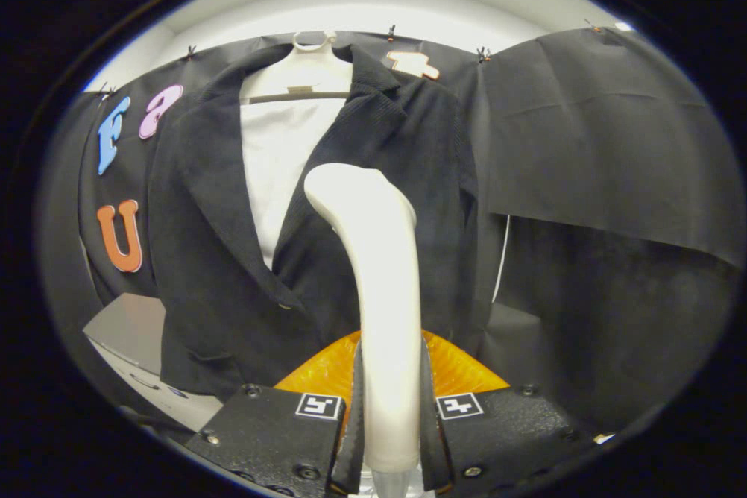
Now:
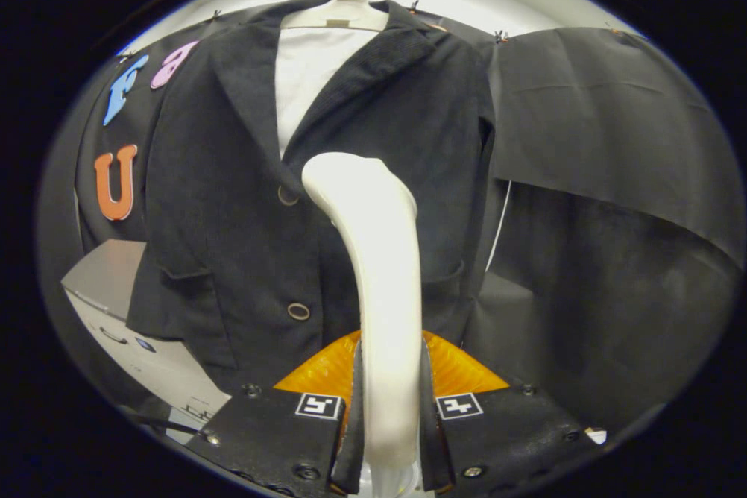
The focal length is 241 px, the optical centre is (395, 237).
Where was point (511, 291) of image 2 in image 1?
[518, 319]
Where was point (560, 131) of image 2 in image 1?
[552, 158]
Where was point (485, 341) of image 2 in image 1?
[497, 366]
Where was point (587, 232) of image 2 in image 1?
[588, 258]
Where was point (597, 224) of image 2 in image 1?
[597, 249]
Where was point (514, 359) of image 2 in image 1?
[527, 381]
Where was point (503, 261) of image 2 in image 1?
[509, 291]
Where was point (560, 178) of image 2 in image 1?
[556, 209]
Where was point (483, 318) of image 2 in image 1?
[493, 346]
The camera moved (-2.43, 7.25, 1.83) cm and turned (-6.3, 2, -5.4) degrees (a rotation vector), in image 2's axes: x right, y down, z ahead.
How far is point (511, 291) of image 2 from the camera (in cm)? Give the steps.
In image 1: (518, 319)
Lens distortion: too large to triangulate
Depth by eye: about 75.8 cm
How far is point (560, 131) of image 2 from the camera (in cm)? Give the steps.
In image 1: (552, 158)
Lens distortion: too large to triangulate
Depth by eye: about 46.3 cm
